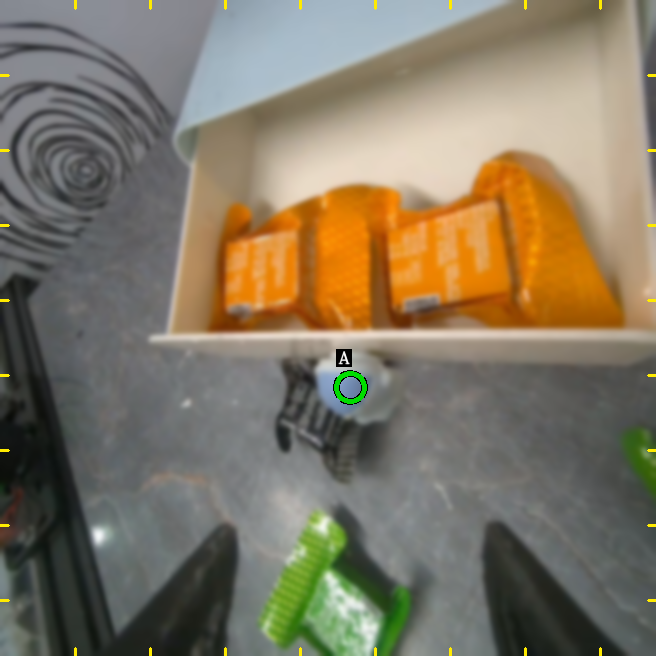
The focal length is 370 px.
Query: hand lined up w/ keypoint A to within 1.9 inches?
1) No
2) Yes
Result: 2
